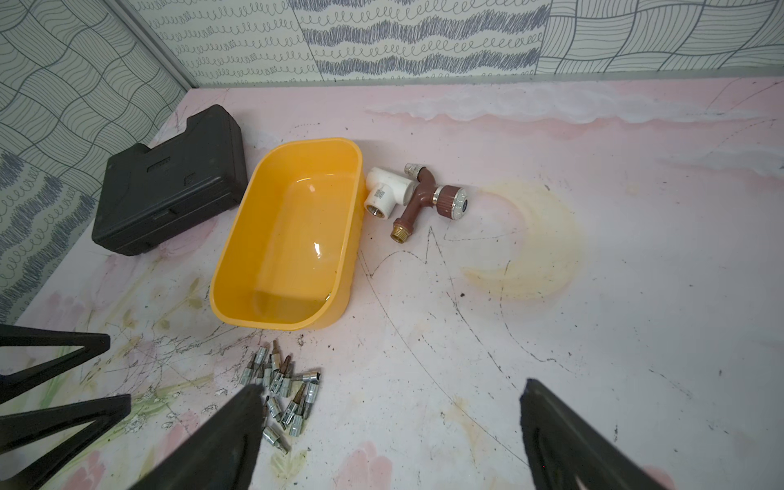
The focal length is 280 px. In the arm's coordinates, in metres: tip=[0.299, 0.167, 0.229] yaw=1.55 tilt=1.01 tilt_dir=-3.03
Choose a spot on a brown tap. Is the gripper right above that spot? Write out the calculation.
Brown tap: at (447, 198)
Where the gripper would land: (433, 408)
Error right in the image: about 0.037 m
Error up in the image: about 0.207 m
Image right, in the arm's axes = (cos(yaw), sin(yaw)) = (cos(1.55), sin(1.55)) = (0.021, 1.000)
Image up, in the arm's axes = (-sin(yaw), cos(yaw)) = (-1.000, 0.021)
Move = error right * image right + error up * image up = 0.037 * (0.021, 1.000) + 0.207 * (-1.000, 0.021) = (-0.206, 0.041) m
New position = tip + move = (0.299, 0.167) + (-0.206, 0.041) = (0.093, 0.208) m
Distance to move = sqrt((-0.206)^2 + 0.041^2) = 0.210 m
Lined up (within 0.02 m)? 0.210 >= 0.02, so no
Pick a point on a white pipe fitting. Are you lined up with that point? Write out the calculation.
White pipe fitting: at (390, 188)
Where the gripper would land: (433, 408)
Error right in the image: about -0.035 m
Error up in the image: about 0.235 m
Image right, in the arm's axes = (cos(yaw), sin(yaw)) = (cos(1.55), sin(1.55)) = (0.021, 1.000)
Image up, in the arm's axes = (-sin(yaw), cos(yaw)) = (-1.000, 0.021)
Move = error right * image right + error up * image up = -0.035 * (0.021, 1.000) + 0.235 * (-1.000, 0.021) = (-0.236, -0.030) m
New position = tip + move = (0.299, 0.167) + (-0.236, -0.030) = (0.063, 0.137) m
Distance to move = sqrt((-0.236)^2 + (-0.030)^2) = 0.238 m
Lined up (within 0.02 m)? 0.238 >= 0.02, so no
